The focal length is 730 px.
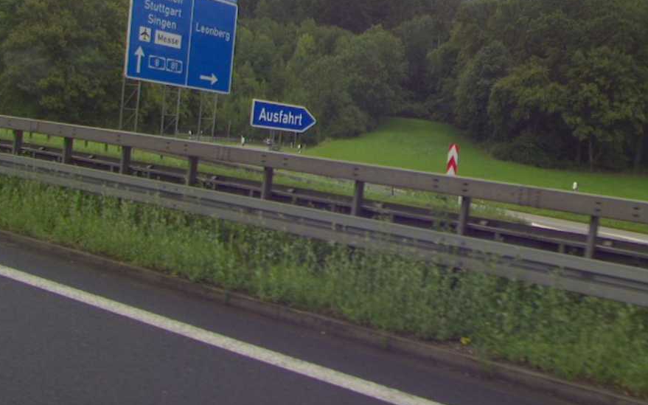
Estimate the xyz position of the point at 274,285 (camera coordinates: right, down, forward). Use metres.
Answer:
(-0.49, 0.81, 7.50)

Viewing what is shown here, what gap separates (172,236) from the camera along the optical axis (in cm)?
913

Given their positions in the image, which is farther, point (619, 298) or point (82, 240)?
point (82, 240)

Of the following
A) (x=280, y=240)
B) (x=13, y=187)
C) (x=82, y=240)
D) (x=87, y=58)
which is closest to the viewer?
(x=280, y=240)

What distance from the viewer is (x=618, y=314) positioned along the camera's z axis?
6.34 meters

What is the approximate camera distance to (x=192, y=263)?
27.5 ft

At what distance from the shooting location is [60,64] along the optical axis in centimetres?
4829

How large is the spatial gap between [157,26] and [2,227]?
2234 cm

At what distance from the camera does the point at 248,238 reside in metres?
8.64

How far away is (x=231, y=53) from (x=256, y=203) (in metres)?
27.3

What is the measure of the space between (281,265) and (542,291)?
2.98 metres

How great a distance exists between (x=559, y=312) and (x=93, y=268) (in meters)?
5.50

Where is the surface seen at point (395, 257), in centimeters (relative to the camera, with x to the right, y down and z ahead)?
(72, 53, 722)

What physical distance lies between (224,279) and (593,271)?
381cm

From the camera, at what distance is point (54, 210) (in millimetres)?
10228

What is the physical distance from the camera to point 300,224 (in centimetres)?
816

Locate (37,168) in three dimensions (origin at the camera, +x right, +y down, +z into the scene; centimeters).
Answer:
(-410, -48, 1083)

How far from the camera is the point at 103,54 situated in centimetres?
4971

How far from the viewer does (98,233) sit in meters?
9.49

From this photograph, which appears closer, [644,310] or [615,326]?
[615,326]

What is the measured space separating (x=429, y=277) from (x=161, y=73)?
26.4m

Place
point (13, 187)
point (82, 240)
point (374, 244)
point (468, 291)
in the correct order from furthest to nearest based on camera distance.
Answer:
point (13, 187) > point (82, 240) > point (374, 244) > point (468, 291)

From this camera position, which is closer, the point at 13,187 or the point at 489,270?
the point at 489,270
